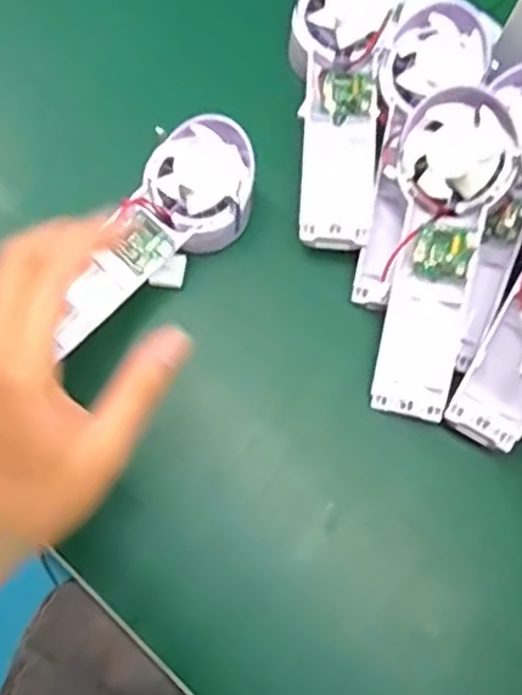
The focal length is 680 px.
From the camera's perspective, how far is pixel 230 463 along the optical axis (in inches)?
16.10

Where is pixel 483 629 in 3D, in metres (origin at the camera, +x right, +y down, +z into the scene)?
(0.130, 0.165, 0.395)

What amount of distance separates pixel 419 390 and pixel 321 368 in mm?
59

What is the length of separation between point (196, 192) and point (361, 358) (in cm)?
13.9

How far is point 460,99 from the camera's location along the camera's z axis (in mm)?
377

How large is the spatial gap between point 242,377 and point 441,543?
0.153m

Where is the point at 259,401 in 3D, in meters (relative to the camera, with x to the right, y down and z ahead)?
(-0.001, 0.033, 0.417)

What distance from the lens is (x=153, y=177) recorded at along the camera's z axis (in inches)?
16.24

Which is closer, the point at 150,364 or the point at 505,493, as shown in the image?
the point at 150,364

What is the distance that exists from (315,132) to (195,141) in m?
0.072

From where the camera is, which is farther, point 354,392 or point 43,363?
point 354,392

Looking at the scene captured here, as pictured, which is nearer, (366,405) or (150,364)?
(150,364)

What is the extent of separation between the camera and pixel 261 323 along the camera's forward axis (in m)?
0.424

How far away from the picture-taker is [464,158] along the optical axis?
379mm

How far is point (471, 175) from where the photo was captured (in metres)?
0.376

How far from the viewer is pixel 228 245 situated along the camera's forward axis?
43.2 cm

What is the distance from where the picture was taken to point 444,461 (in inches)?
15.83

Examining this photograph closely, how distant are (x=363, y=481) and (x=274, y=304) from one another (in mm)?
120

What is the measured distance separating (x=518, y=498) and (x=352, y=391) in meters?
0.114

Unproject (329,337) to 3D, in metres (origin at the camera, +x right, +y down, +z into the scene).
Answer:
(0.041, -0.006, 0.422)

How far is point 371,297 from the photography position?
422 millimetres
